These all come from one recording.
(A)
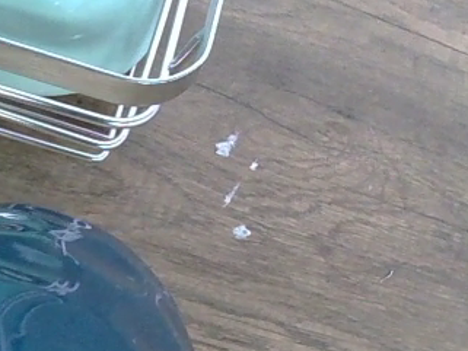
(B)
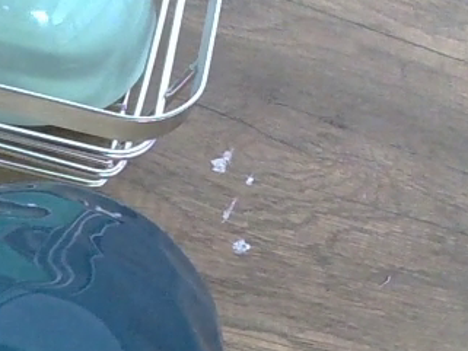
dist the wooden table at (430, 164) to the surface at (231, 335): 16.4 centimetres
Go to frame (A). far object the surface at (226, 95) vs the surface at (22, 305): the surface at (226, 95)
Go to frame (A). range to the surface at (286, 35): 33.0 centimetres
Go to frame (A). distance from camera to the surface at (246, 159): 29.2 centimetres
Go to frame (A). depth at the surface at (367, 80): 34.0 centimetres
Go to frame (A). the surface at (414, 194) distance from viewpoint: 32.2 centimetres
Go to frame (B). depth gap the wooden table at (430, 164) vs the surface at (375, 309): 4.9 centimetres
